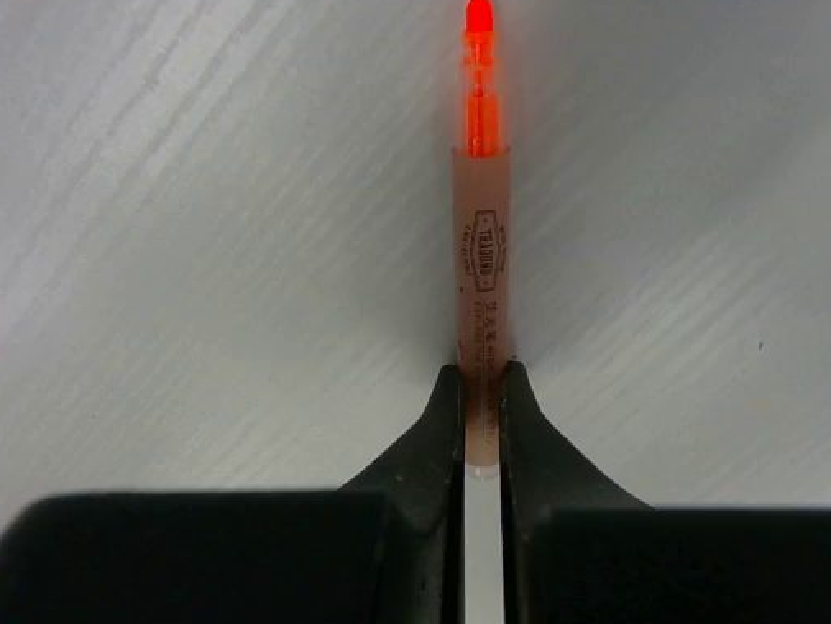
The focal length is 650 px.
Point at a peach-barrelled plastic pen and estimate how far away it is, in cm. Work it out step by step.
Position in the image: (478, 155)
Edge pixels: (455, 235), (508, 235)
Span in the image = 508 - 455 = 53 px
True span: about 1.0 cm
Depth = focal length * true span / span in the image = 650 * 1.0 / 53 = 12.3 cm
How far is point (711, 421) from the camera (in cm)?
16.5
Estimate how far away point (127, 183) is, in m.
0.12
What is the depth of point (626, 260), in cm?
13.9
